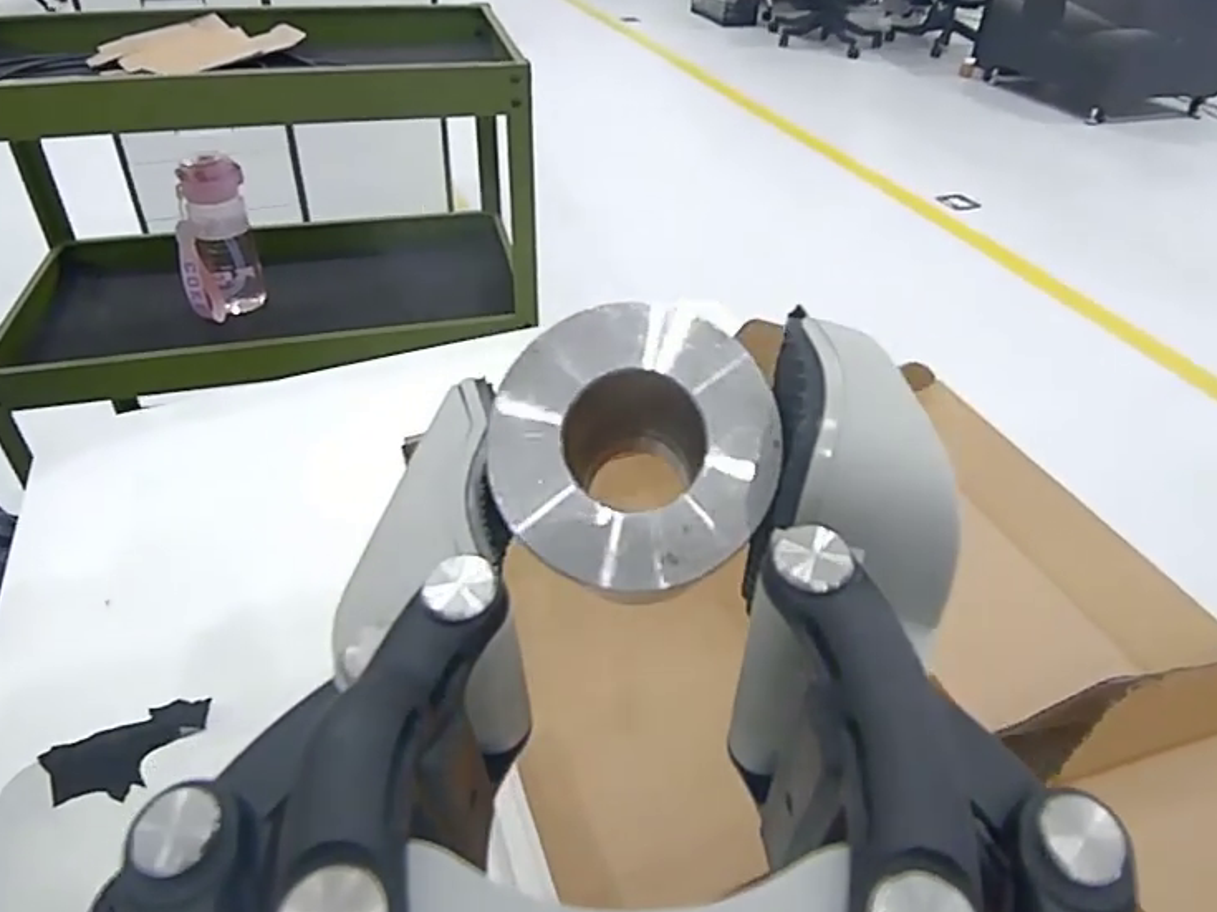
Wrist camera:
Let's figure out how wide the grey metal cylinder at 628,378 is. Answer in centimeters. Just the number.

4

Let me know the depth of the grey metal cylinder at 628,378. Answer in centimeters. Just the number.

12

